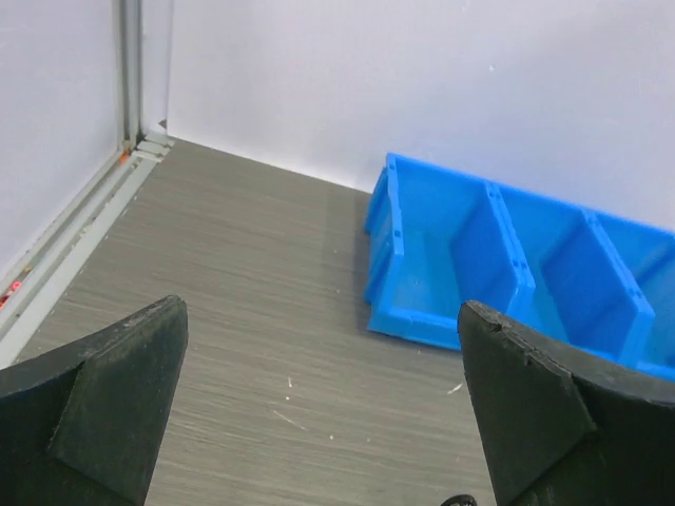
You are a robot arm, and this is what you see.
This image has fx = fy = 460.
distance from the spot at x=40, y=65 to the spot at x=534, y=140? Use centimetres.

63.6

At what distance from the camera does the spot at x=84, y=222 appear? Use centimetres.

52.9

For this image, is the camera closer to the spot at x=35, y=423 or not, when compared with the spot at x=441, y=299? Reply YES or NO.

YES.

